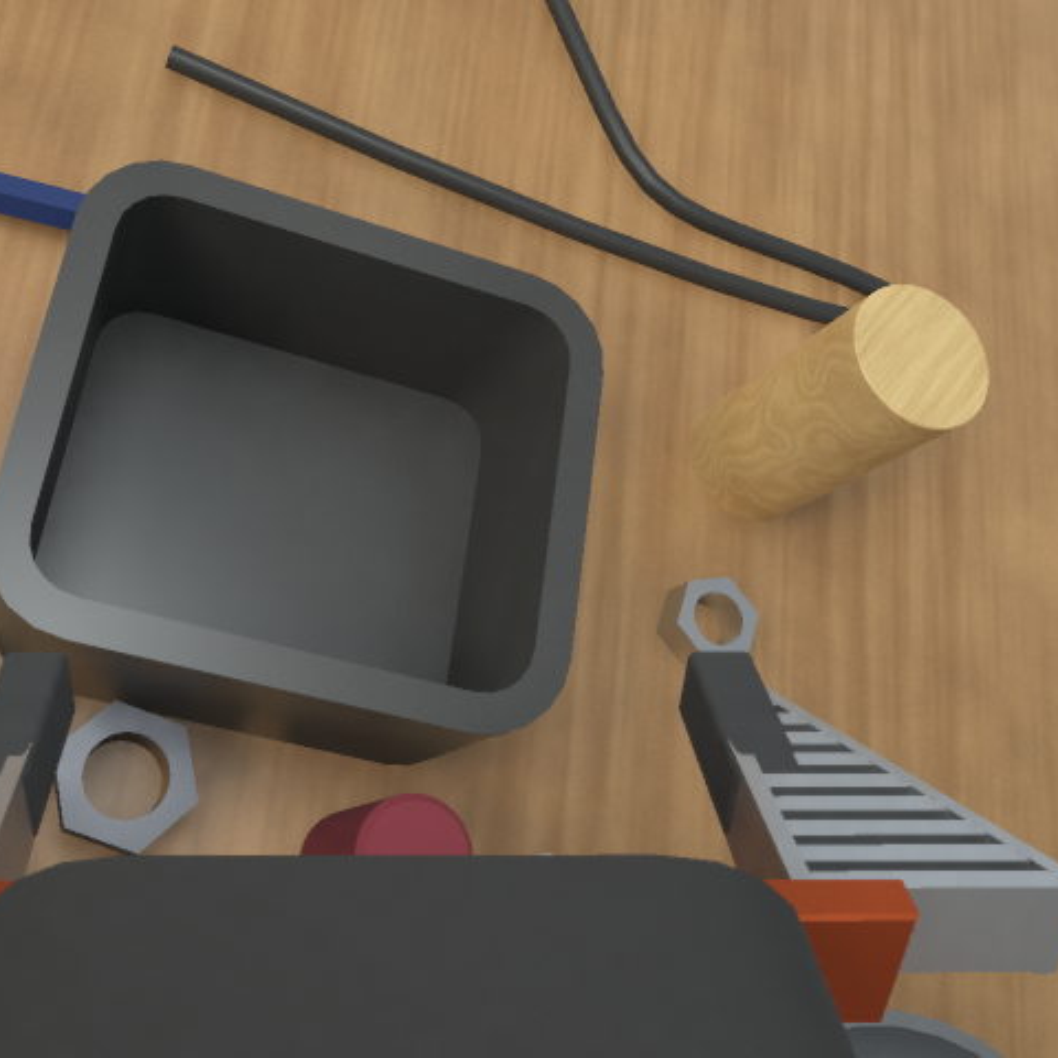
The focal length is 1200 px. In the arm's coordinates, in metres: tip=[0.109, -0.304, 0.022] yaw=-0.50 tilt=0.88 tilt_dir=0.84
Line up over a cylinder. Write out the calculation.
Cylinder: at (843, 404)
Spot straight below the gripper: (272, 744)
Error right in the picture ≈ 0.110 m
Error up in the picture ≈ 0.068 m
Picture right, in the arm's axes = (cos(yaw), sin(yaw)) = (cos(-0.50), sin(-0.50)) = (0.878, -0.479)
Picture up, in the arm's axes = (-sin(yaw), cos(yaw)) = (0.479, 0.878)
Move = error right · picture right + error up · picture up = 0.110 · (0.878, -0.479) + 0.068 · (0.479, 0.878) = (0.129, 0.007) m
Target = tip + move = (0.109, -0.304) + (0.129, 0.007) = (0.238, -0.297) m
Distance to move = √(0.129² + 0.007²) = 0.129 m
Lined up before the move (within 0.02 m)? 0.129 ≥ 0.02, so no
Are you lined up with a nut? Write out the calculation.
Nut: at (168, 761)
Spot straight below the gripper: (272, 744)
Error right in the picture ≈ -0.023 m
Error up in the picture ≈ -0.006 m
Picture right, in the arm's axes = (cos(yaw), sin(yaw)) = (cos(-0.50), sin(-0.50)) = (0.878, -0.479)
Picture up, in the arm's axes = (-sin(yaw), cos(yaw)) = (0.479, 0.878)
Move = error right · picture right + error up · picture up = -0.023 · (0.878, -0.479) + (-0.006) · (0.479, 0.878) = (-0.023, 0.006) m
Target = tip + move = (0.109, -0.304) + (-0.023, 0.006) = (0.086, -0.298) m
Distance to move = √((-0.023)² + 0.006²) = 0.024 m
Lined up (within 0.02 m)? 0.024 ≥ 0.02, so no
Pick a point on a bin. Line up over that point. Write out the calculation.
Bin: at (296, 472)
Spot straight below the gripper: (272, 744)
Error right in the picture ≈ 0.004 m
Error up in the picture ≈ 0.060 m
Picture right, in the arm's axes = (cos(yaw), sin(yaw)) = (cos(-0.50), sin(-0.50)) = (0.878, -0.479)
Picture up, in the arm's axes = (-sin(yaw), cos(yaw)) = (0.479, 0.878)
Move = error right · picture right + error up · picture up = 0.004 · (0.878, -0.479) + 0.060 · (0.479, 0.878) = (0.032, 0.051) m
Target = tip + move = (0.109, -0.304) + (0.032, 0.051) = (0.141, -0.253) m
Distance to move = √(0.032² + 0.051²) = 0.060 m
Lined up before the move (within 0.02 m)? 0.060 ≥ 0.02, so no
